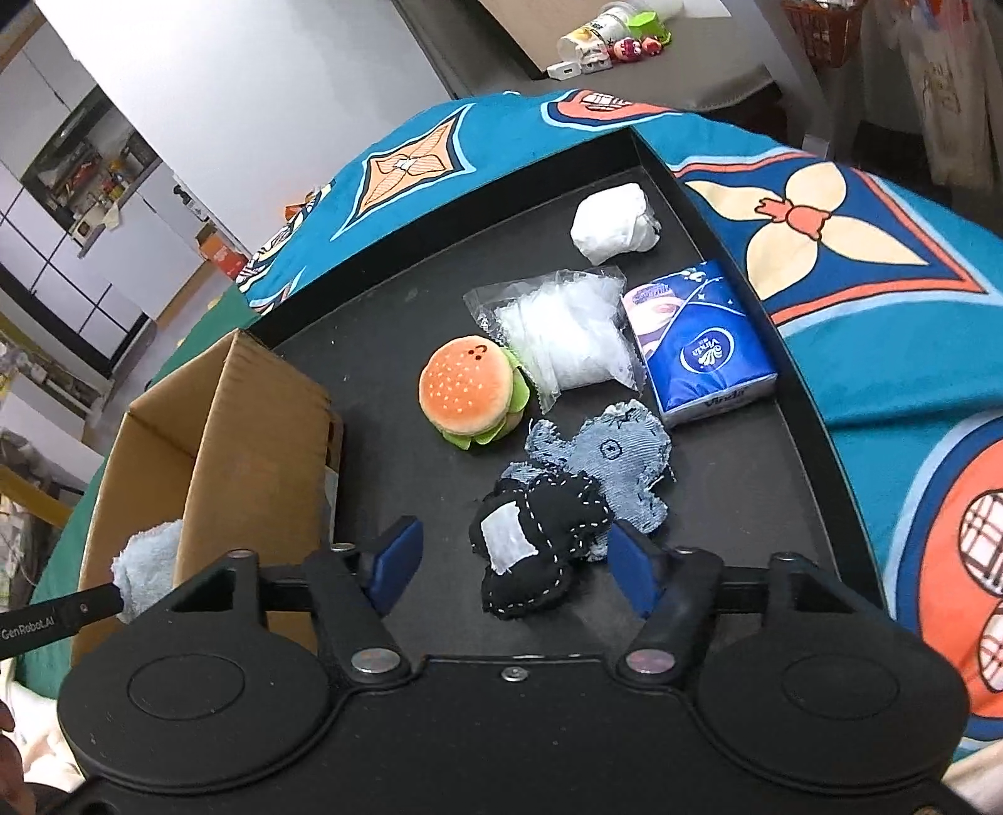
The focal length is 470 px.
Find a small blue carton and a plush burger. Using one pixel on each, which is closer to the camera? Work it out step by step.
Small blue carton: at (708, 363), depth: about 17.2 cm
Plush burger: at (471, 386), depth: about 20.7 cm
Comparison: 17.2 < 20.7
Answer: small blue carton
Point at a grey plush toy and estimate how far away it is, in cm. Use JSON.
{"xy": [621, 448], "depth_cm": 17.4}
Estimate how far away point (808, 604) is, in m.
0.07
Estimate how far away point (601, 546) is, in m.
0.17
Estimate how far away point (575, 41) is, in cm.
50.3
